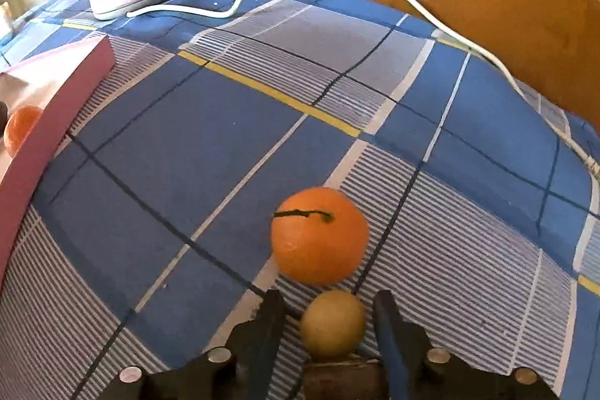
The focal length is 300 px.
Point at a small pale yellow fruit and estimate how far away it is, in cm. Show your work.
Location: (333, 321)
Edges: (300, 325), (365, 325)
Apparent span = 365 - 300 = 65 px
True span ~ 2.5 cm
Depth = focal length * true span / apparent span = 300 * 2.5 / 65 = 11.5 cm
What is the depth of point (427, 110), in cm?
20.2
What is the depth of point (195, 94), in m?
0.179
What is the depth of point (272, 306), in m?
0.105
